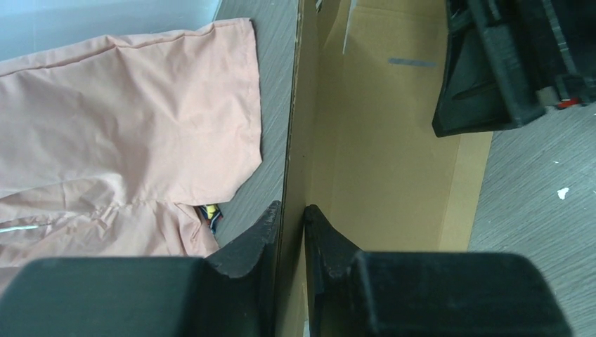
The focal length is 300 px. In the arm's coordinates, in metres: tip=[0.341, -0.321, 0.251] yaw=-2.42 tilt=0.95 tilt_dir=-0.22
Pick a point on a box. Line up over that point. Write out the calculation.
Box: at (390, 178)
Spot straight below the gripper: (413, 168)
Offset right in the picture ≈ -0.016 m
Offset up in the picture ≈ -0.010 m
Picture right, in the arm's axes = (cos(yaw), sin(yaw)) = (cos(-2.42), sin(-2.42)) = (-0.751, -0.661)
Picture up, in the arm's axes = (-sin(yaw), cos(yaw)) = (0.661, -0.751)
Move = offset right × picture right + offset up × picture up = -0.016 × (-0.751, -0.661) + (-0.010) × (0.661, -0.751) = (0.005, 0.018) m
Goal = tip + move = (0.341, -0.321) + (0.005, 0.018) = (0.346, -0.303) m
Length of the move = √(0.005² + 0.018²) = 0.019 m
Lined up before the move (within 0.02 m)? 0.019 < 0.02, so yes
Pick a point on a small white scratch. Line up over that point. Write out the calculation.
Small white scratch: at (561, 192)
Spot straight below the gripper: (413, 168)
Offset right in the picture ≈ 0.110 m
Offset up in the picture ≈ -0.018 m
Picture right, in the arm's axes = (cos(yaw), sin(yaw)) = (cos(-2.42), sin(-2.42)) = (-0.751, -0.661)
Picture up, in the arm's axes = (-sin(yaw), cos(yaw)) = (0.661, -0.751)
Move = offset right × picture right + offset up × picture up = 0.110 × (-0.751, -0.661) + (-0.018) × (0.661, -0.751) = (-0.095, -0.059) m
Goal = tip + move = (0.341, -0.321) + (-0.095, -0.059) = (0.246, -0.380) m
Length of the move = √((-0.095)² + (-0.059)²) = 0.112 m
Lined up before the move (within 0.02 m)? 0.112 ≥ 0.02, so no
